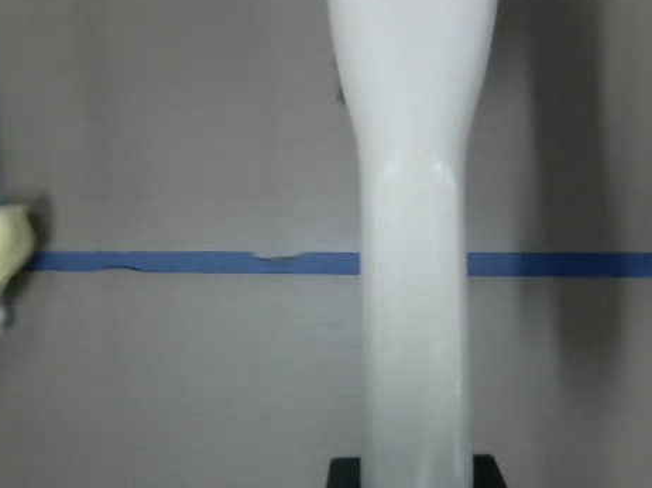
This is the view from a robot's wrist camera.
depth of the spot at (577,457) The depth is 26.4 centimetres.
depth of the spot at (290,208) The depth is 28.7 centimetres.
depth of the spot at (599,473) The depth is 26.2 centimetres.
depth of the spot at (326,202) The depth is 28.2 centimetres.
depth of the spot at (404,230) The depth is 13.3 centimetres.
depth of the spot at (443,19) The depth is 13.3 centimetres.
